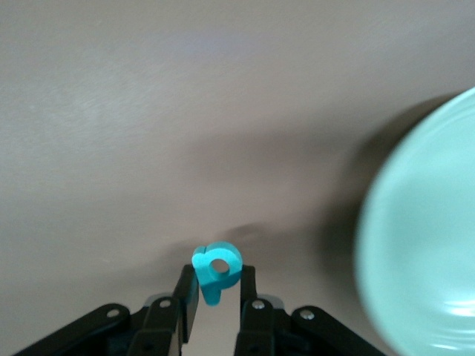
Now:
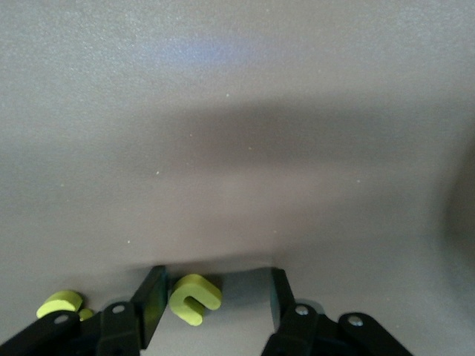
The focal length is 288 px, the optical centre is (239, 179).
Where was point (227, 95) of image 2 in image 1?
[141, 205]
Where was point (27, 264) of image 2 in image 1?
[20, 336]
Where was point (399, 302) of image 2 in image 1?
hidden
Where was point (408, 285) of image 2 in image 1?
hidden
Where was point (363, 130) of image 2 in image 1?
[240, 215]
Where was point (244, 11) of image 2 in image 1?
[142, 153]
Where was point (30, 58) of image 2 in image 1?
[11, 200]
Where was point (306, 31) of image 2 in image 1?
[185, 159]
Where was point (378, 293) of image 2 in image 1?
hidden
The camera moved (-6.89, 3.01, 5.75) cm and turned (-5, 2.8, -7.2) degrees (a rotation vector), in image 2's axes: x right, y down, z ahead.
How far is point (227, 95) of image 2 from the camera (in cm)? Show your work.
Match in image 1: (141, 205)
Lens distortion: small
Without the rotation = (141, 205) rotated by (5, -2.8, 7.2) degrees = (124, 167)
Disparity in x = 124 - 227 = -103 px
Pixels from centre = 124 - 239 = -115 px
Depth = (focal length * move right - pixels from centre * move ahead) / disparity = (288 * (-6.89) - (-115) * 5.75) / (-103) = (-1984.32 - (-661.25)) / (-103) = -1323.07 / (-103) = 12.8 cm
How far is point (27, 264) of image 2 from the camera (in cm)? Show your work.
Match in image 1: (20, 336)
Lens distortion: small
Without the rotation = (20, 336) rotated by (5, -2.8, 7.2) degrees = (-11, 281)
Disparity in x = -11 - 27 = -38 px
Pixels from centre = -11 - 239 = -250 px
Depth = (focal length * move right - pixels from centre * move ahead) / disparity = (288 * (-6.89) - (-250) * 5.75) / (-38) = (-1984.32 - (-1437.5)) / (-38) = -546.82 / (-38) = 14.4 cm
